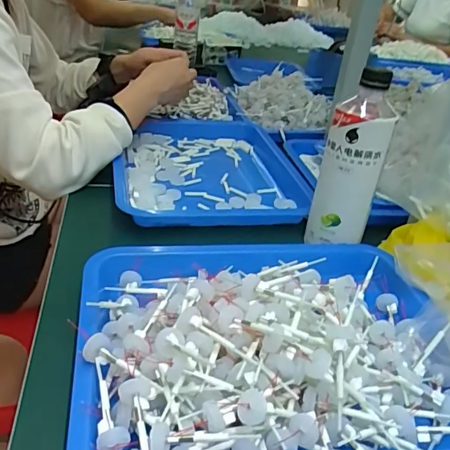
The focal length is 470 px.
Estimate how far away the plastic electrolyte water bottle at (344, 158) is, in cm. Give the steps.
Opposite edges: (371, 91), (333, 243)
Real size ≈ 17.3 cm
Size in pixels = √((371 − 333)² + (243 − 91)²) = 157 px
Distance = focal length × real size ÷ size in pixels = 470 × 17.3 ÷ 157 = 51.8 cm
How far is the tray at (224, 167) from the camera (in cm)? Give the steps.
Opposite edges: (114, 193), (312, 191)
Real size ≈ 30.5 cm
Size in pixels = √((312 − 114)² + (193 − 191)²) = 198 px
Distance = focal length × real size ÷ size in pixels = 470 × 30.5 ÷ 198 = 72.4 cm
